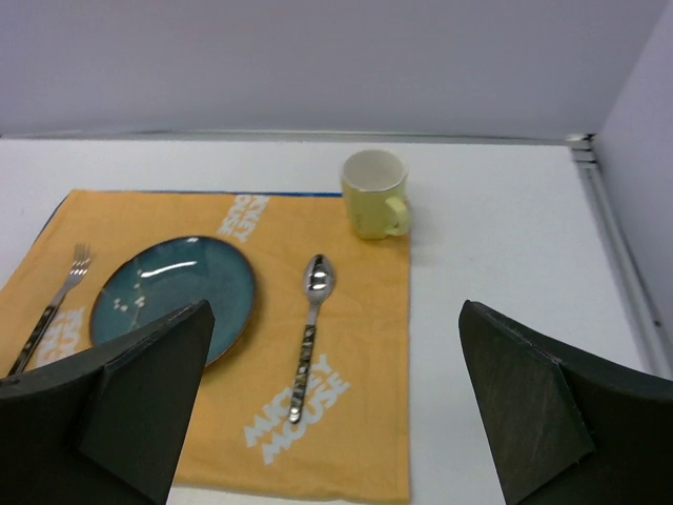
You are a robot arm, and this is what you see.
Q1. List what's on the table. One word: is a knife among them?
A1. No

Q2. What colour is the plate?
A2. The plate is dark teal.

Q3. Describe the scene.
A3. A simple place setting is laid out on a white table against a pale wall. A cloth with white lettering lies under a plate, a fork and a spoon, with a mug at its far corner. Two dark gripper fingers reach in from the lower edges of the view.

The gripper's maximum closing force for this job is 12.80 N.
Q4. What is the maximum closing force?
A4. The maximum closing force is 12.80 N.

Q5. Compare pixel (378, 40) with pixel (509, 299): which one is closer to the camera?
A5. pixel (509, 299)

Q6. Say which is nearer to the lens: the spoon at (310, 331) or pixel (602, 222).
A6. the spoon at (310, 331)

